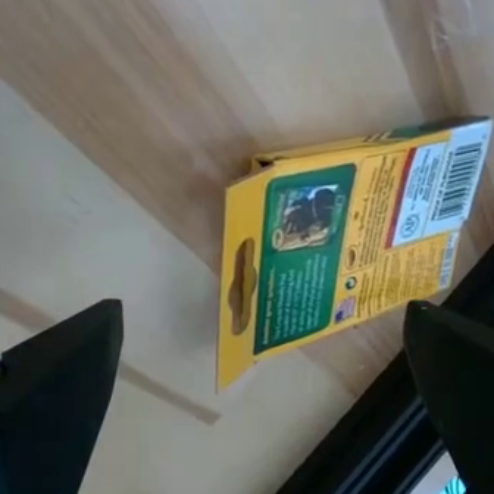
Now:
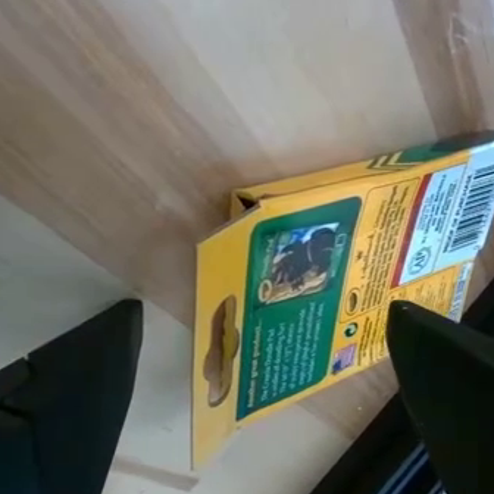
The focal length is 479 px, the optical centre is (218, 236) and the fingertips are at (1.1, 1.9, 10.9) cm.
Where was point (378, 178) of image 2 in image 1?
[371, 149]
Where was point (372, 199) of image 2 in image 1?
[365, 166]
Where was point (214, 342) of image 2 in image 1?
[238, 274]
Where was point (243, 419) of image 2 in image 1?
[259, 354]
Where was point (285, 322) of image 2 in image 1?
[295, 269]
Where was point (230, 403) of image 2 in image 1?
[248, 336]
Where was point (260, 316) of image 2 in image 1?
[274, 261]
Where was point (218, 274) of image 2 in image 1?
[239, 218]
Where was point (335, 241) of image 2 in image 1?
[335, 201]
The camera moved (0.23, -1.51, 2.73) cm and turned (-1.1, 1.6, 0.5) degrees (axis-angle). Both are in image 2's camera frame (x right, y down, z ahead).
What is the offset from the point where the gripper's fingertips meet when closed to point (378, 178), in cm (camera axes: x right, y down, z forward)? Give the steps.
In image 1: (371, 149)
Lens distortion: small
Corrected for the turn = (371, 149) rotated by (1.1, -1.6, -0.5) degrees = (356, 139)
Disparity in y = 139 - 178 = -39 px
Pixels from centre = 139 - 236 = -97 px
Depth = (focal length * move down - pixels from centre * move ahead) / disparity = (479 * (-1.51) - (-97) * 2.73) / (-39) = (-723.29 - (-264.81)) / (-39) = -458.48 / (-39) = 11.8 cm
Right of the camera = (x - centre x) * depth / focal length = (378 - 218) * 11.8 / 479 = 3.9 cm
Down from the camera = (y - centre y) * depth / focal length = (178 - 236) * 11.8 / 479 = -1.4 cm
From the fingertips = (right, down, depth) - fingertips = (3.9, -1.4, 11.8) - (1.1, 1.9, 10.9) = (2.8, -3.3, 0.9) cm
Would closing now pinch that exact spot? no
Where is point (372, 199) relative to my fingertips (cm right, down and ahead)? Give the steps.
In image 1: (365, 166)
Lens distortion: small
Corrected for the turn = (365, 166) rotated by (1.1, -1.6, -0.5) degrees = (350, 156)
Disparity in y = 156 - 199 = -43 px
Pixels from centre = 156 - 236 = -80 px
Depth = (focal length * move down - pixels from centre * move ahead) / disparity = (479 * (-1.51) - (-80) * 2.73) / (-43) = (-723.29 - (-218.4)) / (-43) = -504.89 / (-43) = 11.7 cm
Right of the camera = (x - centre x) * depth / focal length = (372 - 218) * 11.7 / 479 = 3.8 cm
Down from the camera = (y - centre y) * depth / focal length = (199 - 236) * 11.7 / 479 = -0.9 cm
From the fingertips = (right, down, depth) - fingertips = (3.8, -0.9, 11.7) - (1.1, 1.9, 10.9) = (2.7, -2.8, 0.8) cm
Would closing now pinch that exact spot? no
